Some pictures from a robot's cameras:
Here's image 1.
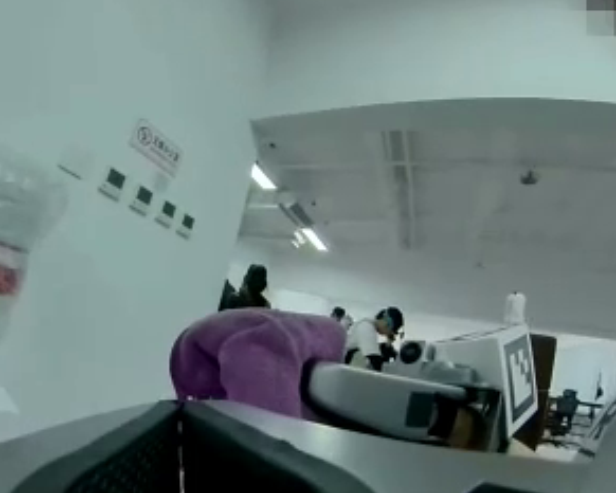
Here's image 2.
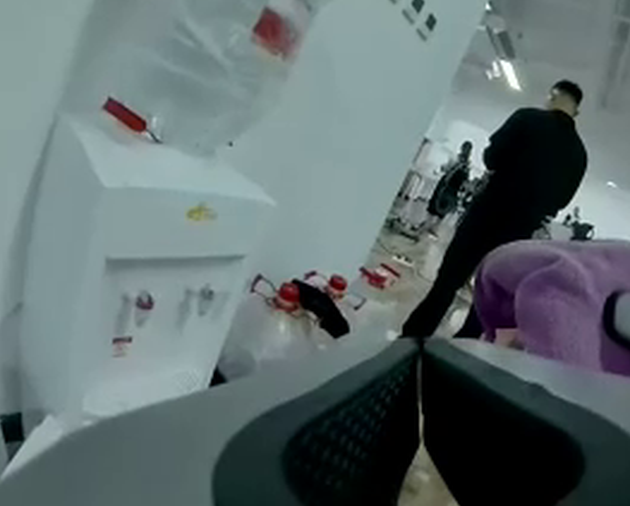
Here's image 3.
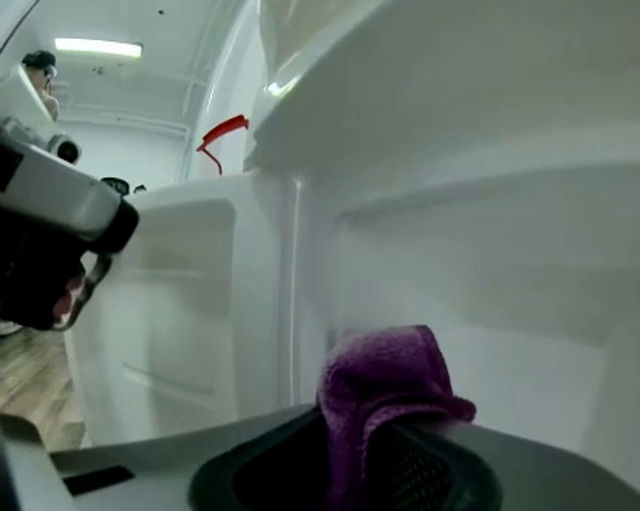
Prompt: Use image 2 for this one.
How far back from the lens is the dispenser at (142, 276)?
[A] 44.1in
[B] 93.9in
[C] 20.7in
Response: [C] 20.7in

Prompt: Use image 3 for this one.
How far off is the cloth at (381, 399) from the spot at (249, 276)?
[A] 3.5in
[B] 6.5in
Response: [A] 3.5in

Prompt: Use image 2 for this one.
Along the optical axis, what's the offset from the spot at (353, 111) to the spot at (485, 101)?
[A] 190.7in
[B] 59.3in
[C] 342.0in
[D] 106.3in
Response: [D] 106.3in

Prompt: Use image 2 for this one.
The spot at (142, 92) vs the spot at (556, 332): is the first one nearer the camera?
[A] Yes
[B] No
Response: [B] No

